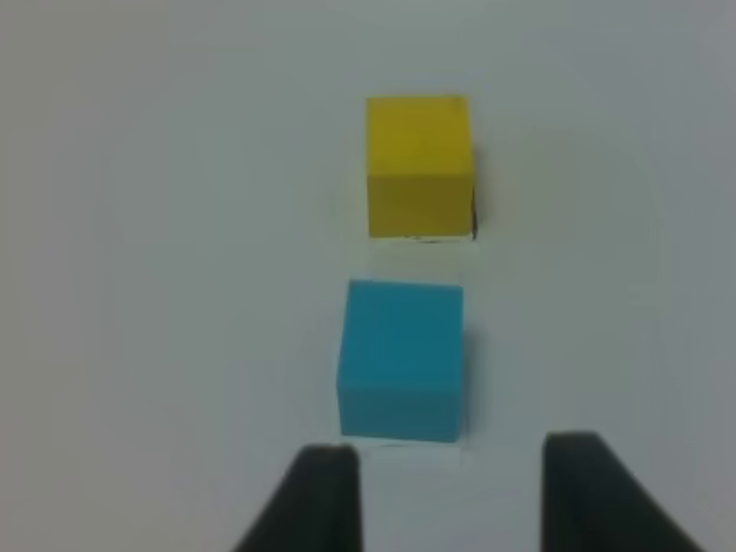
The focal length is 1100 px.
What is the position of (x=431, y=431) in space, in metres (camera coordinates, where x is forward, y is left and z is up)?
(0.387, -0.022, -0.054)

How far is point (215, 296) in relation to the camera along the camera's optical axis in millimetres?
433

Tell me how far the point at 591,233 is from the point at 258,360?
0.472 feet

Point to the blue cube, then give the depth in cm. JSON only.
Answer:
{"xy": [402, 358], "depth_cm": 36.9}

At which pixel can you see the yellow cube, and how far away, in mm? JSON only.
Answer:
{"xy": [420, 164], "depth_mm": 416}

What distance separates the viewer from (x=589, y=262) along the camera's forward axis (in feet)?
1.44

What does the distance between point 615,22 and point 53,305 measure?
0.940 ft

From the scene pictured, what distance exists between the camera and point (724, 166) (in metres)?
0.47

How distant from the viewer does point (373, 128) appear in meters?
0.43

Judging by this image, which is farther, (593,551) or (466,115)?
(466,115)

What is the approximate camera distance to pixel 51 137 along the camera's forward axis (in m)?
0.48

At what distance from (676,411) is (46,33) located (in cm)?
33.1

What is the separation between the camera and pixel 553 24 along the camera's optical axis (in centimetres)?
52.0

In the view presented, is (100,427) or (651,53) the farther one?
(651,53)

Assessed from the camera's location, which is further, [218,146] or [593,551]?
[218,146]

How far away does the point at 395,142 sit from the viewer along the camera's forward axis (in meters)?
0.42

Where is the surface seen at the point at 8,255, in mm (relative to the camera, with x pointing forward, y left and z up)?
(447, 142, 9)

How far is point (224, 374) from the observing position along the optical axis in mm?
412

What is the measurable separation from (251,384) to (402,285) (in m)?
0.07
